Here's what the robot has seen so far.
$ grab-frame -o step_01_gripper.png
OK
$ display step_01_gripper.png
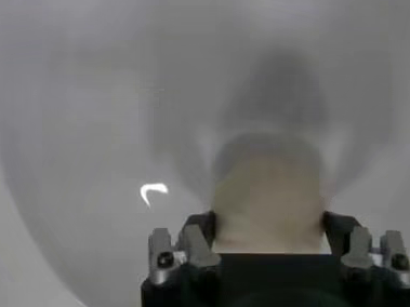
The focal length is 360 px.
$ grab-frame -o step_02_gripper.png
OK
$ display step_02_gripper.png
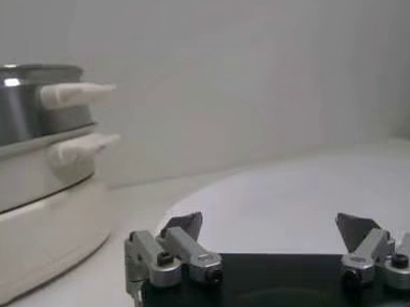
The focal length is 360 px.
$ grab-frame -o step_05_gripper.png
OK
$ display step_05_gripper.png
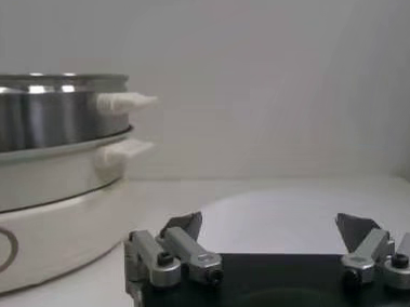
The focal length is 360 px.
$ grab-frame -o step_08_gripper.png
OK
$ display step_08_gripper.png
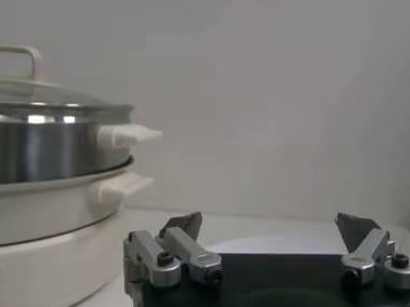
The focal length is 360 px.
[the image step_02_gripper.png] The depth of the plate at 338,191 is 46 centimetres.
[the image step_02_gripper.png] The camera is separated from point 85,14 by 71 centimetres.
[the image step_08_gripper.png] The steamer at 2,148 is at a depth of 34 centimetres.
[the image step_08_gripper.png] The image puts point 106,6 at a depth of 73 centimetres.
